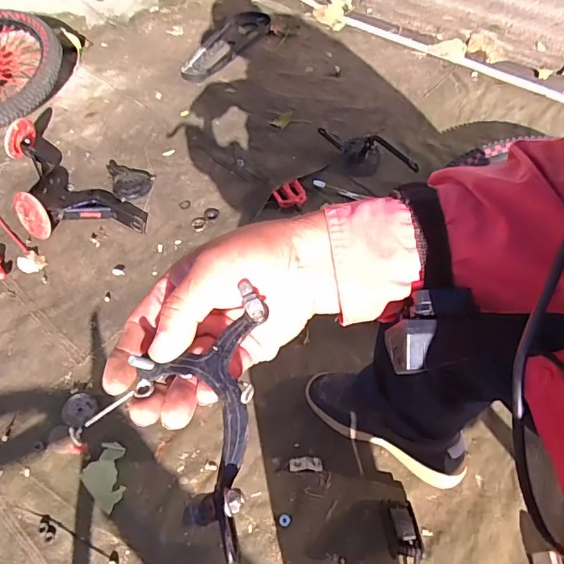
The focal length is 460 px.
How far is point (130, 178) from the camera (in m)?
1.182
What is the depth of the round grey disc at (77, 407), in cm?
80.6
